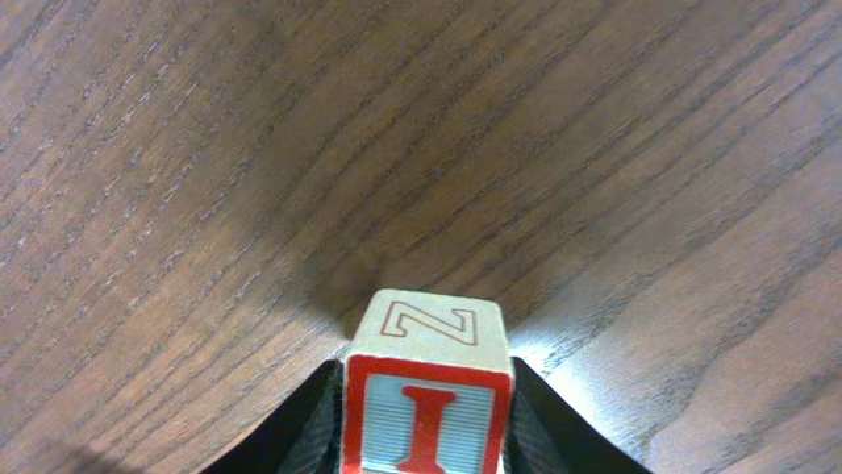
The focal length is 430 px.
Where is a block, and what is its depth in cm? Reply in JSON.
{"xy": [428, 387], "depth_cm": 7.7}
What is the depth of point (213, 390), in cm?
11.8
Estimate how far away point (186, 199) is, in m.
0.10
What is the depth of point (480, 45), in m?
0.09
